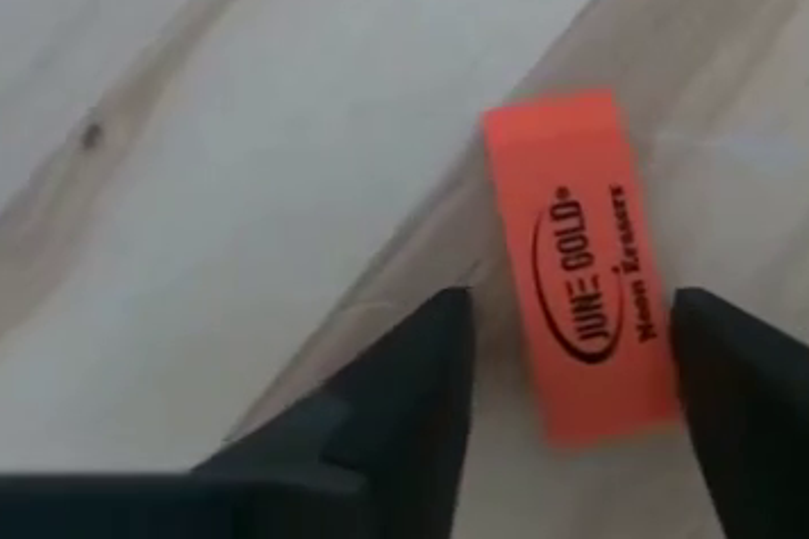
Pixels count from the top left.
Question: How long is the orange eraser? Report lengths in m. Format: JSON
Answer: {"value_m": 0.047}

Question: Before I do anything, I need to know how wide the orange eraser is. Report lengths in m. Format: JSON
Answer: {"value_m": 0.019}

